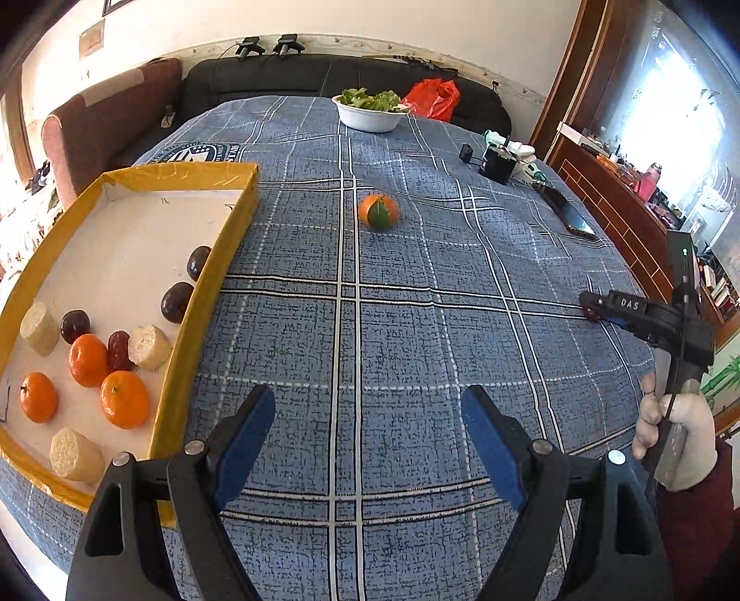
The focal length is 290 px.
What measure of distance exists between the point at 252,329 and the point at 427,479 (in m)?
0.147

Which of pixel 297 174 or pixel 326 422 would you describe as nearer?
pixel 326 422

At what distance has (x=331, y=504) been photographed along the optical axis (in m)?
0.127

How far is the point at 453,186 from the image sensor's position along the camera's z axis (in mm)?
327

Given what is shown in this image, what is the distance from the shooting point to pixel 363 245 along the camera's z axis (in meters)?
0.253

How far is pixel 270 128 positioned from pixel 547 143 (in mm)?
1586

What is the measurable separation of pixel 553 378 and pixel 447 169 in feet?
1.095

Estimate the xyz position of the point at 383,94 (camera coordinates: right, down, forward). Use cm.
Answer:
(2.9, -43.8, 45.0)

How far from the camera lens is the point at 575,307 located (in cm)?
26.6

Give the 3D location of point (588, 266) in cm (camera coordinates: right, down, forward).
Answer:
(31.2, -6.4, 31.1)

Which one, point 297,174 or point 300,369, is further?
point 297,174

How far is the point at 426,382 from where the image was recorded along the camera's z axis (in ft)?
0.602

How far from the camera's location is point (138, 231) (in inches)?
8.24

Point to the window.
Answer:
(666, 125)

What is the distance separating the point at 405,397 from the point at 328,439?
56 millimetres

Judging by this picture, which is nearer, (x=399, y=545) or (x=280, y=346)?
(x=399, y=545)

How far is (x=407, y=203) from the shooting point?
0.975ft

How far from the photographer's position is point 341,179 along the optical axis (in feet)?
0.988
